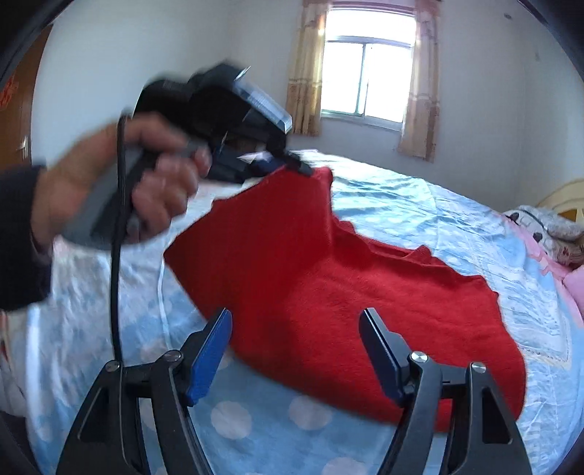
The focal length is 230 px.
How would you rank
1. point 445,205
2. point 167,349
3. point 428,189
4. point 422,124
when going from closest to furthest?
point 167,349 < point 445,205 < point 428,189 < point 422,124

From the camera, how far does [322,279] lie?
0.234 metres

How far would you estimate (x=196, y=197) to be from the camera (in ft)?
1.505

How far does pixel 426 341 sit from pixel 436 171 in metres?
2.043

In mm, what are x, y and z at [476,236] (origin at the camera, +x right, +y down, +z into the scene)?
(493, -39, 457)

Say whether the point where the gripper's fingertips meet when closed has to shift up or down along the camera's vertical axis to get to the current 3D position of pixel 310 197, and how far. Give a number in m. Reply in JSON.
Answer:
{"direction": "up", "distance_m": 0.090}

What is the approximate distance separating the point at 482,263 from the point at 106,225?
54.4 centimetres

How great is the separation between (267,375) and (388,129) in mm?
2196

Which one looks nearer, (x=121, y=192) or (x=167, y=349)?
(x=121, y=192)

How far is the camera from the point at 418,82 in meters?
1.322

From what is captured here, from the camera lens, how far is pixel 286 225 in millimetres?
198

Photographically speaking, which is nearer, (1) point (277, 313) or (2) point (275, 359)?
(2) point (275, 359)

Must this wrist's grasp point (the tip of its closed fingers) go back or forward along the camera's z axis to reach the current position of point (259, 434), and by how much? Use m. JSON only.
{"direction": "back", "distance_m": 0.022}

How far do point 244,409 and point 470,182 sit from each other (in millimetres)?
2246

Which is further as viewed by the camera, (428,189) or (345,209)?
(428,189)

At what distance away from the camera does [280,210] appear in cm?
19.4

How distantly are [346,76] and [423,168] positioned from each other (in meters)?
1.196

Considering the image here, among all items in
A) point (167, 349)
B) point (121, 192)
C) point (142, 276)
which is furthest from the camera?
point (142, 276)

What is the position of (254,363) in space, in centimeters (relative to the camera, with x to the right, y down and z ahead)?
(-3.0, 8.5, 15.4)

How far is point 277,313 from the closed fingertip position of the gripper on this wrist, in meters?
0.061

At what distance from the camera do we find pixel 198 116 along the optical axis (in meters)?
0.126

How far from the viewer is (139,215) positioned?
0.364ft

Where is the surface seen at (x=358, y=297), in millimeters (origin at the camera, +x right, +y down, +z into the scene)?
(65, 46, 216)

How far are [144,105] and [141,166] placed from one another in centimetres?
4.8

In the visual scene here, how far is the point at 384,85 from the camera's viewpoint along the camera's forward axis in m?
1.603

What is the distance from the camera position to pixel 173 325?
0.570 feet

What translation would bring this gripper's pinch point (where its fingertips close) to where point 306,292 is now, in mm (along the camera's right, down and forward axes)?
(11, 3, 85)
